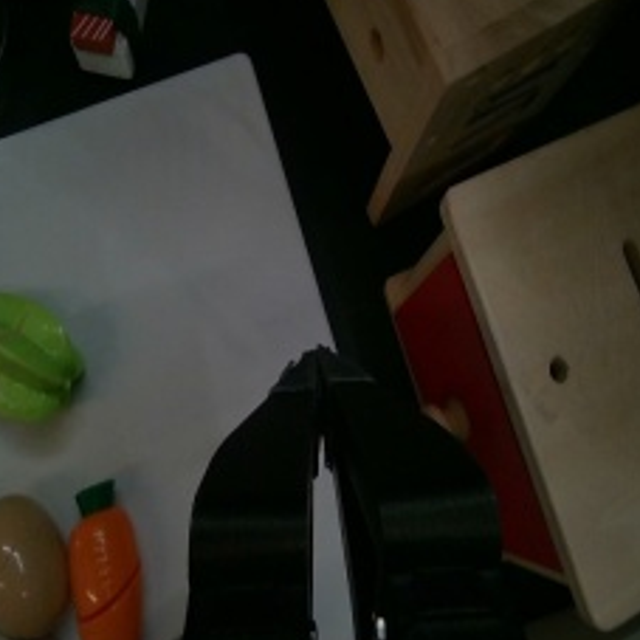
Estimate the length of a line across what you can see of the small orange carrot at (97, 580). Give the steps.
Real span ≈ 3.4 cm
Opposite edges: (71, 580), (142, 580)
Span in the image = 142 - 71 = 71 px
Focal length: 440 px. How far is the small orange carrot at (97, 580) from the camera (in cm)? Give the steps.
Distance = focal length × real span / span in the image = 440 × 3.4 / 71 = 21.1 cm
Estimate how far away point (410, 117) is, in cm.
23.4
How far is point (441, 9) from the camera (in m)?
0.207
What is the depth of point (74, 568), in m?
0.224
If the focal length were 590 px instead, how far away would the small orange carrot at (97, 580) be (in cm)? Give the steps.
Distance = focal length × real span / span in the image = 590 × 3.4 / 71 = 28.3 cm
